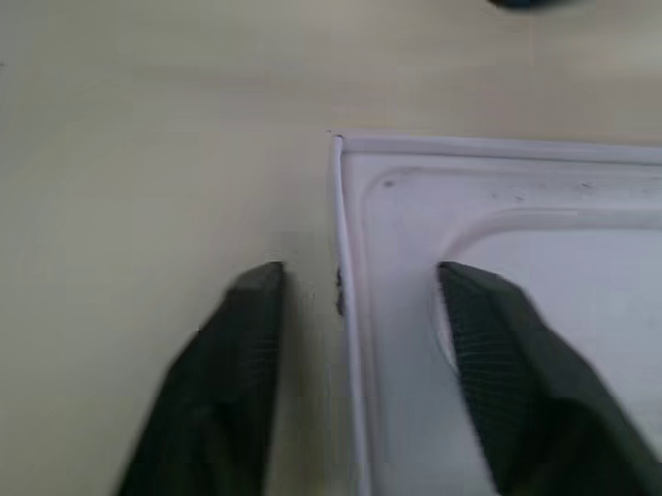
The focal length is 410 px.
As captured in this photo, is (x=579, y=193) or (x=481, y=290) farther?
(x=579, y=193)

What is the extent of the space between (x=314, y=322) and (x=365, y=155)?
53mm

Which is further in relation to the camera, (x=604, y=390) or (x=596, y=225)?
(x=596, y=225)

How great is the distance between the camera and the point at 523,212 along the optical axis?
0.124 m

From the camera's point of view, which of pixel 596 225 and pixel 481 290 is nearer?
pixel 481 290

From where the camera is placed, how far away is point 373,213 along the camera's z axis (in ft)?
0.371

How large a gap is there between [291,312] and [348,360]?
1.7 cm

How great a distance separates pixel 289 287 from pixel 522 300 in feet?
0.169

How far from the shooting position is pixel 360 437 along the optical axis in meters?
0.086

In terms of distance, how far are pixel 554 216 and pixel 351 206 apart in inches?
2.57

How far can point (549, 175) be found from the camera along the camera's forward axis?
0.428 ft

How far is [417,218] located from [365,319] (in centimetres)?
3.4

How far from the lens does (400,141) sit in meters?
0.123

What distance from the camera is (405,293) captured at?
0.339ft

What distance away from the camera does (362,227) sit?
0.110 m

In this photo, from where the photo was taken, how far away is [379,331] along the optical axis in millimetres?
97

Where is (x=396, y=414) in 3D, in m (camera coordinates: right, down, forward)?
(0.015, 0.037, 0.089)

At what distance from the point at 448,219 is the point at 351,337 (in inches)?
1.83

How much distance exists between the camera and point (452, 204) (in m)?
0.119

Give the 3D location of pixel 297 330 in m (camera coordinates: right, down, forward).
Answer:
(-0.007, 0.019, 0.096)

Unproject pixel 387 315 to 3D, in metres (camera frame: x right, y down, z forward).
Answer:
(0.015, 0.017, 0.100)
